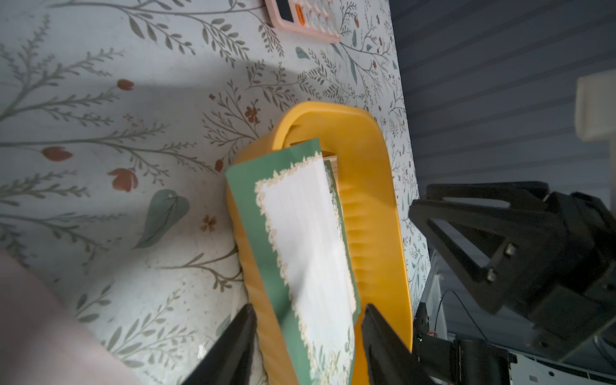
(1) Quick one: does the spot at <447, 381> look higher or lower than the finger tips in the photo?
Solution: lower
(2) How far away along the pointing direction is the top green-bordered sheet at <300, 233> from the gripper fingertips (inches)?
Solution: 1.1 inches
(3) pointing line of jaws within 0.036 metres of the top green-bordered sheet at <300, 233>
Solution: yes
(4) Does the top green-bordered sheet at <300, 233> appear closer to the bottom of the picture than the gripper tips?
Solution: no
